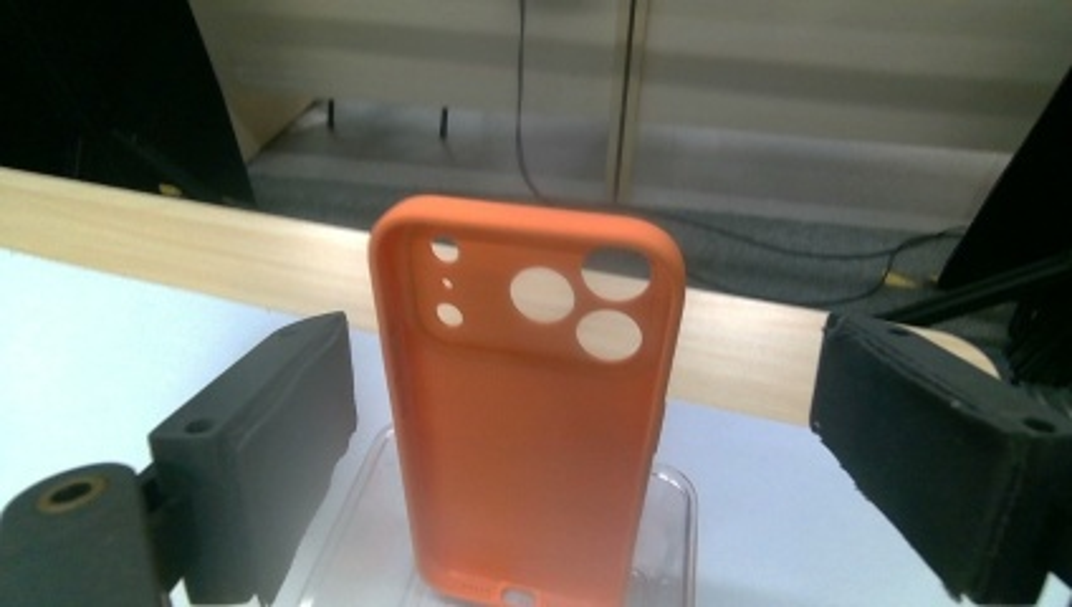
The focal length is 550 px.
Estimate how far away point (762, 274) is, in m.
1.380
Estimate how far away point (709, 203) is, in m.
1.573
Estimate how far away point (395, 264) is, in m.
0.137
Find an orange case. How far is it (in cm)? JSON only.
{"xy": [529, 416], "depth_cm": 15.8}
